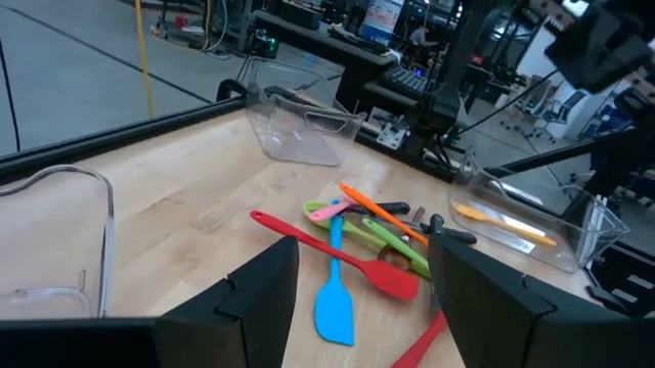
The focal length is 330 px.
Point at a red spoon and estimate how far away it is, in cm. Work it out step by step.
Pixel: (394, 281)
Opposite edges: (251, 214), (416, 292)
Apparent size = sqrt((416 - 251)^2 + (292 - 214)^2) = 183 px
Physical size: about 20.6 cm
Distance = focal length * physical size / apparent size = 330 * 20.6 / 183 = 37.1 cm
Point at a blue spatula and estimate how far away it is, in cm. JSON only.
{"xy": [333, 308], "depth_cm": 32.5}
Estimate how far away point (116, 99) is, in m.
2.435
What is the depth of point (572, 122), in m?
4.833
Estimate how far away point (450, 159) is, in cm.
77.4
